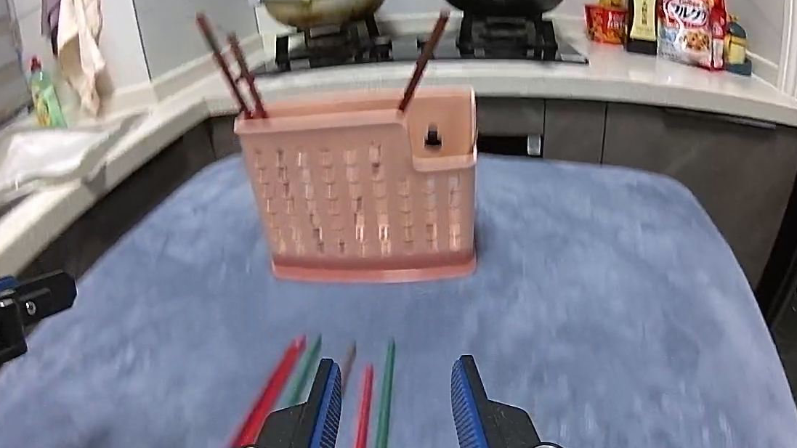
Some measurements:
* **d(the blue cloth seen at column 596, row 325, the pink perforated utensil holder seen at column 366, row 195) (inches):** 8.1
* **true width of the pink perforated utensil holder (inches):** 7.2
